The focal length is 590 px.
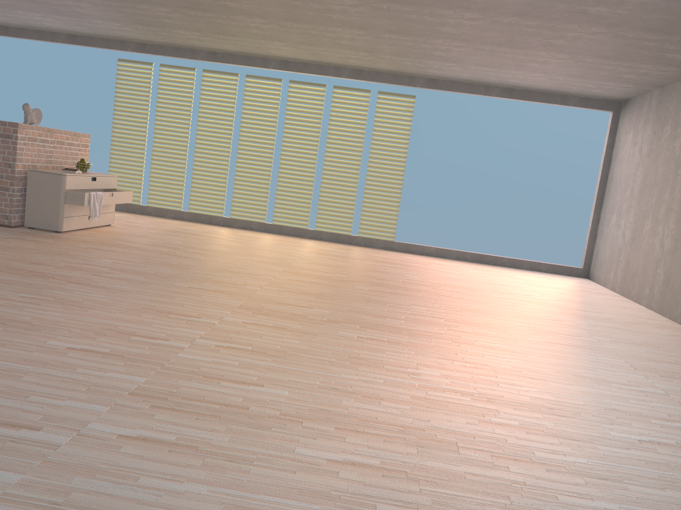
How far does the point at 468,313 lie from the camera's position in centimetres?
484

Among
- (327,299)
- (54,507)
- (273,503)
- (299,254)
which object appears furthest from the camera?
(299,254)

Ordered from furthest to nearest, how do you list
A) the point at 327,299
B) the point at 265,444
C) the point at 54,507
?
the point at 327,299
the point at 265,444
the point at 54,507

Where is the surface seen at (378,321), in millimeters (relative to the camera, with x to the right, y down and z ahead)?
(263, 467, 4121)

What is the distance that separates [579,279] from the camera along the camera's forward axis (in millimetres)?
8118

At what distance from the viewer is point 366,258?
732 cm

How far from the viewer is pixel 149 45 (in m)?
8.51

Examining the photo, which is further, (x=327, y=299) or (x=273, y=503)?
(x=327, y=299)

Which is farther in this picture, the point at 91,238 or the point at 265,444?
the point at 91,238

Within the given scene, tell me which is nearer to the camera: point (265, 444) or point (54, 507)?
point (54, 507)

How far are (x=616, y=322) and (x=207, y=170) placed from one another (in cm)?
588

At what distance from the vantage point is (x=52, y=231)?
6.12 meters

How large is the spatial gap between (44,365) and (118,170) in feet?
22.5

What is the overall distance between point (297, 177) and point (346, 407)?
6372mm

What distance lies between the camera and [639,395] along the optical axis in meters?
3.24

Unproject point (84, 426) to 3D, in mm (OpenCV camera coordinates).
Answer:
(-882, 592, 2030)

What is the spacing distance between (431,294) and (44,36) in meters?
7.04

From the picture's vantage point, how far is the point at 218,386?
255 cm

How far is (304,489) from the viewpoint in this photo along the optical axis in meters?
1.82

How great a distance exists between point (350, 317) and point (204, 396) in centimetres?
182

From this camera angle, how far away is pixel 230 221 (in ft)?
28.6

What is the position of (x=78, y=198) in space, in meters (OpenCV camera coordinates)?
(-2.68, -0.57, 6.03)

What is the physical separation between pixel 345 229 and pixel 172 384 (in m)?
6.23
